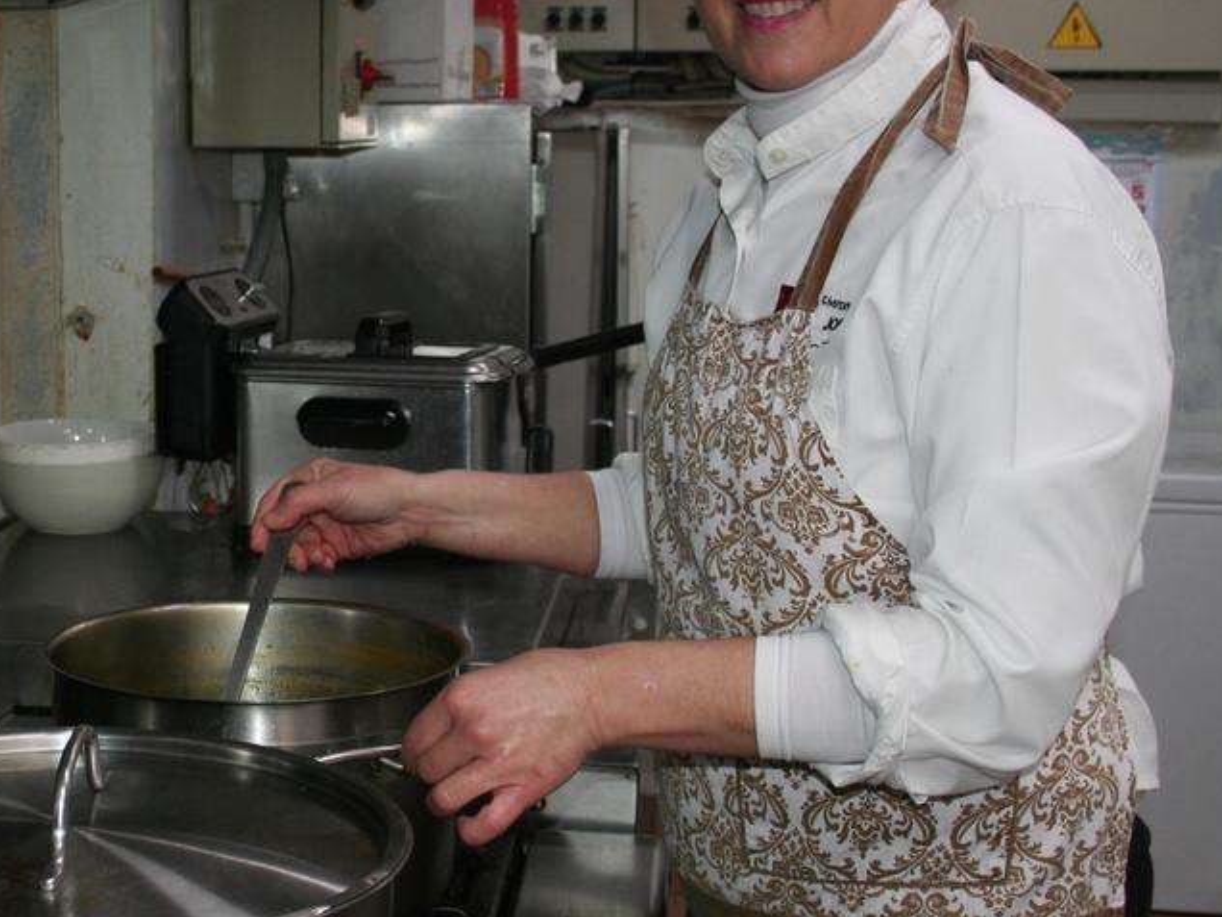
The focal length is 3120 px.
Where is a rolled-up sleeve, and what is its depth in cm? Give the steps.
Location: (1005, 498)
Edges: (923, 794), (1084, 212)
Span in pixels = sqrt((1084 - 923)^2 + (794 - 212)^2) = 604 px
Real span ≈ 37.0 cm
Depth = focal length * real span / span in pixels = 3120 * 37.0 / 604 = 191.1 cm
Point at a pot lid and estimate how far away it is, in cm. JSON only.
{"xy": [110, 844], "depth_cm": 183.7}
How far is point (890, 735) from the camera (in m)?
1.904
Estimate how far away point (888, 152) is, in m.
2.098
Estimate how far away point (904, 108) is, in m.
2.109
